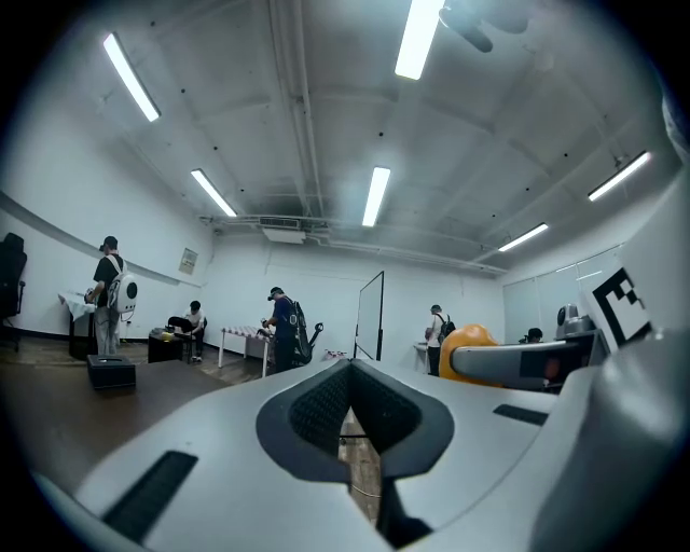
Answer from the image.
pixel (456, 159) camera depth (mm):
2051
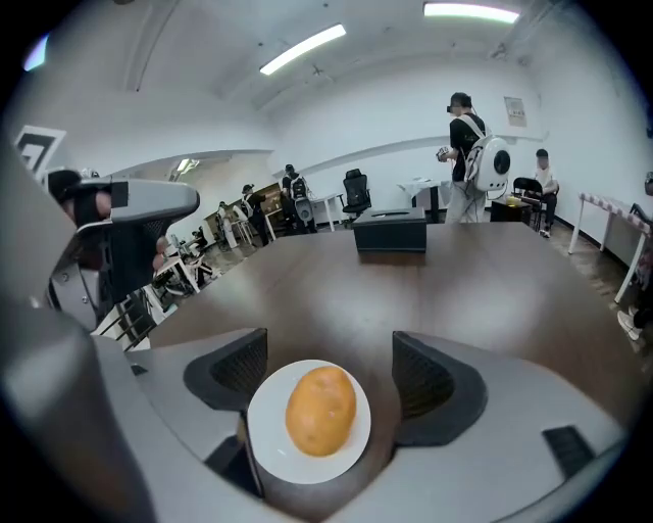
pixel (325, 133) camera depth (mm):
2967
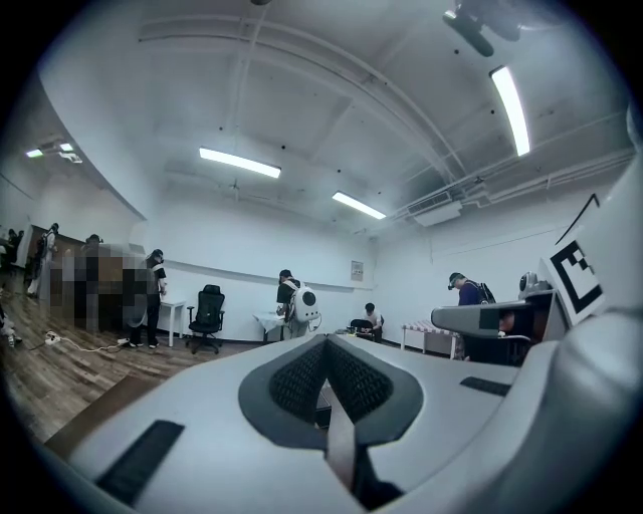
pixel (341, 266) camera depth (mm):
4301
